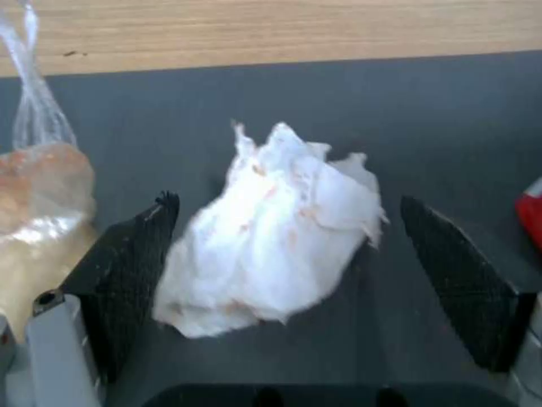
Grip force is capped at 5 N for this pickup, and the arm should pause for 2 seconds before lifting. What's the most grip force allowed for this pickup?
5 N
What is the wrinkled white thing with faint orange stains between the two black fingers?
A crumpled napkin or tissue
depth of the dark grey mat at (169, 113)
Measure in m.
From the viewpoint of this photo, the dark grey mat at (169, 113) is 0.175 meters away.
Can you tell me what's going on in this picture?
A gripper with two black fingers is open around a crumpled, stained white napkin on a dark grey surface. A tied clear plastic bag with something orange and cream-coloured inside sits at the left, and a bit of something red and white shows at the right edge. A strip of light wood runs along the top.
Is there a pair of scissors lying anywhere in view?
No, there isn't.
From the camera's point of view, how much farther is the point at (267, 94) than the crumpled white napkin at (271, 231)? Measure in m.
The additional distance from the camera to the point at (267, 94), beyond the crumpled white napkin at (271, 231), is 0.077 meters.
